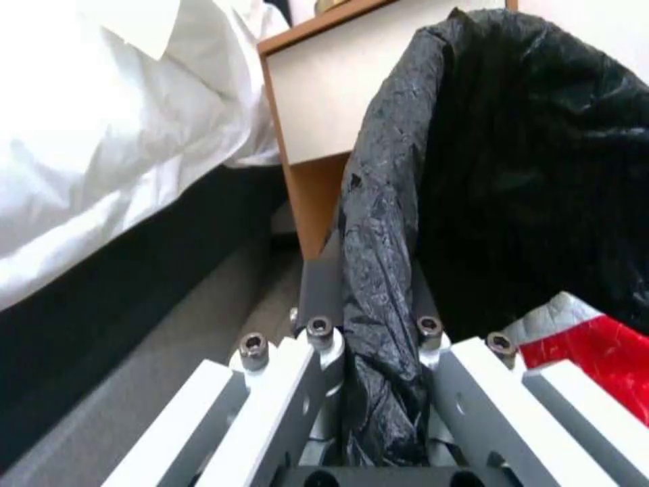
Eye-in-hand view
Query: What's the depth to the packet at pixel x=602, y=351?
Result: 7.0 in.
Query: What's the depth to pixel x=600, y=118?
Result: 6.6 in.
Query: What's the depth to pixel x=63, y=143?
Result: 12.2 in.
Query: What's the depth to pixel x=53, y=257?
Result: 12.3 in.
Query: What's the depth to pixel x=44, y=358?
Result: 13.3 in.
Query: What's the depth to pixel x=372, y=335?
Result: 3.5 in.
